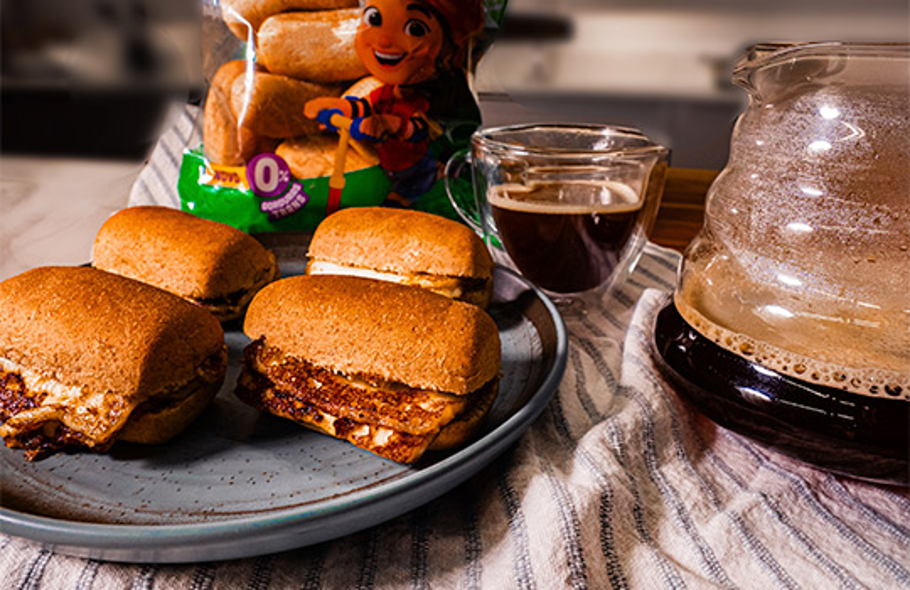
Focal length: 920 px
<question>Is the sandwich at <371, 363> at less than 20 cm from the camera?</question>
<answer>No.</answer>
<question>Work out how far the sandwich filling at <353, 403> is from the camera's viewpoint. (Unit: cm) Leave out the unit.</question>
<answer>31.3</answer>
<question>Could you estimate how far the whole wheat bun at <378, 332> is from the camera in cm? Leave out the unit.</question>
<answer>31.6</answer>
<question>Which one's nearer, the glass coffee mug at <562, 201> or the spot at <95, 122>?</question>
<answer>spot at <95, 122></answer>
